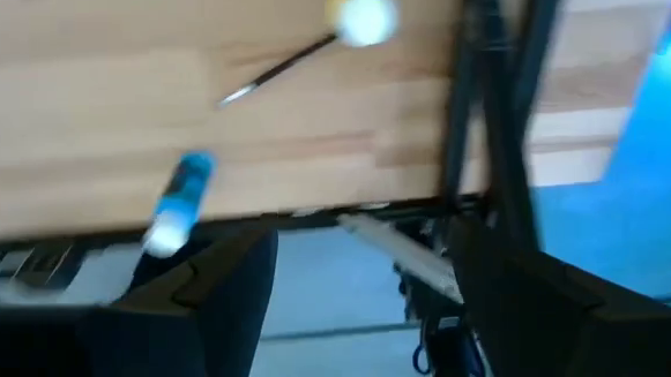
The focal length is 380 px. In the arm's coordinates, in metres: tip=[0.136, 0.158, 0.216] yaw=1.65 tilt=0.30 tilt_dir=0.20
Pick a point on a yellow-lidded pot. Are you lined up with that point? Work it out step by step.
Yellow-lidded pot: at (362, 14)
Spot straight below the gripper: (334, 12)
Gap right in the image ≈ 0.011 m
Gap up in the image ≈ 0.023 m
Image right, in the arm's axes = (cos(yaw), sin(yaw)) = (cos(1.65), sin(1.65)) = (-0.079, 0.997)
Image up, in the arm's axes = (-sin(yaw), cos(yaw)) = (-0.997, -0.079)
Move = gap right × image right + gap up × image up = 0.011 × (-0.079, 0.997) + 0.023 × (-0.997, -0.079) = (-0.024, 0.009) m
Goal = tip + move = (0.136, 0.158) + (-0.024, 0.009) = (0.112, 0.167) m
Distance to move = √((-0.024)² + 0.009²) = 0.026 m
Lined up (within 0.02 m)? 0.026 ≥ 0.02, so no
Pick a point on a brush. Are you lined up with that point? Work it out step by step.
Brush: at (282, 66)
Spot straight below the gripper: (334, 12)
Gap right in the image ≈ -0.043 m
Gap up in the image ≈ -0.042 m
Image right, in the arm's axes = (cos(yaw), sin(yaw)) = (cos(1.65), sin(1.65)) = (-0.079, 0.997)
Image up, in the arm's axes = (-sin(yaw), cos(yaw)) = (-0.997, -0.079)
Move = gap right × image right + gap up × image up = -0.043 × (-0.079, 0.997) + (-0.042) × (-0.997, -0.079) = (0.045, -0.040) m
Goal = tip + move = (0.136, 0.158) + (0.045, -0.040) = (0.181, 0.118) m
Distance to move = √(0.045² + (-0.040)²) = 0.060 m
Lined up (within 0.02 m)? 0.060 ≥ 0.02, so no
